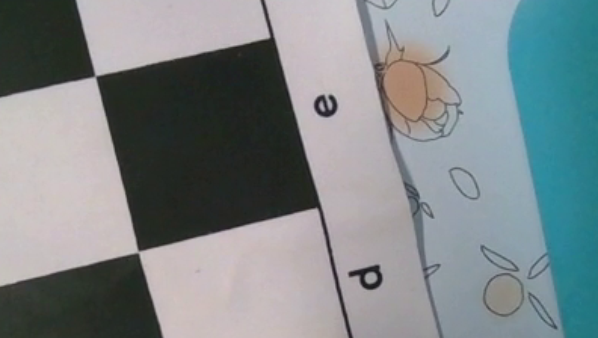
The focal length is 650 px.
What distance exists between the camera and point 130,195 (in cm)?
13.1

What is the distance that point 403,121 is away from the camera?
0.465ft

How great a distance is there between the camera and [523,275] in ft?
0.459

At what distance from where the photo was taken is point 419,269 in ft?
0.444

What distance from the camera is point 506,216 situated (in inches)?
5.56

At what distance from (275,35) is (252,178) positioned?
0.100 feet

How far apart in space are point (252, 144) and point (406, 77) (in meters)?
0.036

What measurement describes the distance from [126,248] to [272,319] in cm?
3.3

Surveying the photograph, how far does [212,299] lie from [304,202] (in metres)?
0.027

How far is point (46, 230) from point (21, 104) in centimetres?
2.6

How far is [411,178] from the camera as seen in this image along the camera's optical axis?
140 millimetres

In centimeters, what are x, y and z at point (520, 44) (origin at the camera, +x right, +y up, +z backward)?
(4.6, 2.6, -14.0)

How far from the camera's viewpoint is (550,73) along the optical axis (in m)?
0.129

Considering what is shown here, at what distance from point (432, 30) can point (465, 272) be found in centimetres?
5.3

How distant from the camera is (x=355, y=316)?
13.3cm

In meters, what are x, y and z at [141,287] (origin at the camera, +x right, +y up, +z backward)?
(-0.032, -0.024, -0.128)

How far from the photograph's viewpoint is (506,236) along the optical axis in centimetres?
14.1

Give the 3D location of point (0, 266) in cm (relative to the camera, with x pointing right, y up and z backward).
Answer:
(-5.9, -1.9, -12.6)
